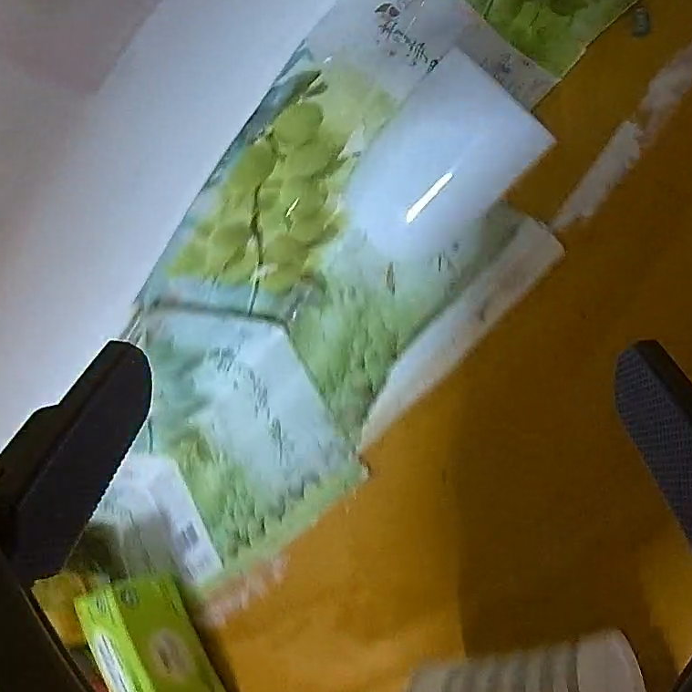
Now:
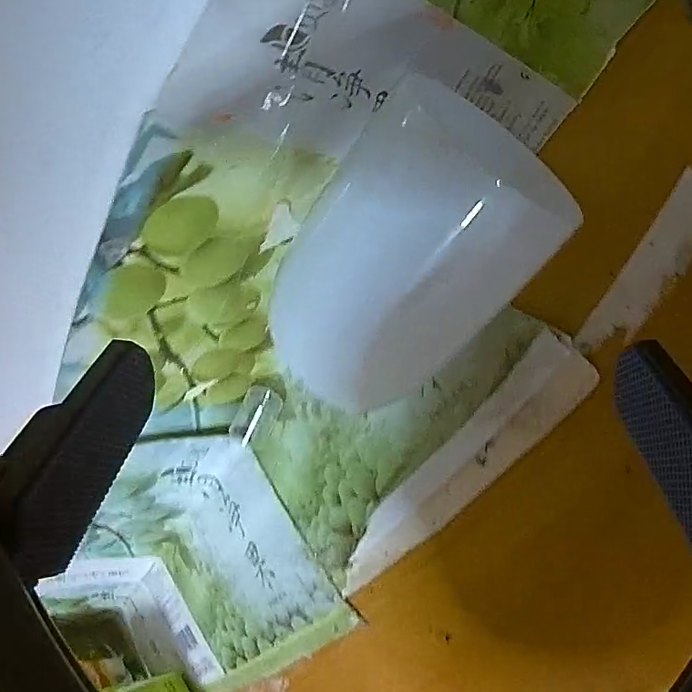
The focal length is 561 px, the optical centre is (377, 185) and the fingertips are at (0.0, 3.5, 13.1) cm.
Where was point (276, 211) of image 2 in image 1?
[356, 129]
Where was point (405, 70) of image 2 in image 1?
[450, 48]
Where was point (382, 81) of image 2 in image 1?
[436, 53]
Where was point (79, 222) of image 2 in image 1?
[239, 104]
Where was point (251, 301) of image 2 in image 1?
[321, 197]
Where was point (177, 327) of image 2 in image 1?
[268, 207]
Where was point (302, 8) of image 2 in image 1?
out of view
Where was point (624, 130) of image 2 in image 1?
[586, 97]
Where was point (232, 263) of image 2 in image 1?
[319, 161]
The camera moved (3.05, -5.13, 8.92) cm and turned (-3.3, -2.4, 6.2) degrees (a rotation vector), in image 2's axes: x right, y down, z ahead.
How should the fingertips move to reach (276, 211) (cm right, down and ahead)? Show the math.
In image 1: (356, 129)
Lens distortion: small
Corrected for the turn = (356, 129) rotated by (3.3, 2.4, -6.2) degrees = (372, 98)
Parallax in y = 98 − 211 = -113 px
Pixels from centre = 98 − 185 = -87 px
Depth = (focal length × move down − pixels from centre × move ahead) / parallax = (561 × (-5.13) − (-87) × 8.92) / (-113) = (-2877.93 − (-776.04)) / (-113) = -2101.89 / (-113) = 18.6 cm
Right of the camera = (x − centre x) × depth / focal length = (276 − 377) × 18.6 / 561 = -3.3 cm
Down from the camera = (y − centre y) × depth / focal length = (211 − 185) × 18.6 / 561 = 0.9 cm
Offset = (right, down, depth) − fingertips = (-3.3, 0.9, 18.6) − (0.0, 3.5, 13.1) = (-3.3, -2.6, 5.5) cm
Would closing now pinch that exact spot? no
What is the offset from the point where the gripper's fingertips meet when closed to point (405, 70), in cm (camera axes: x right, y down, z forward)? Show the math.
In image 1: (450, 48)
Lens distortion: too large to triangulate
Estimated depth ≈ 17.7 cm
Right of the camera = (x − centre x) × depth / focal length = (405 − 377) × 17.7 / 561 = 0.9 cm
Down from the camera = (y − centre y) × depth / focal length = (70 − 185) × 17.7 / 561 = -3.6 cm
Offset = (right, down, depth) − fingertips = (0.9, -3.6, 17.7) − (0.0, 3.5, 13.1) = (0.9, -7.1, 4.6) cm
Would closing now pinch that exact spot? no
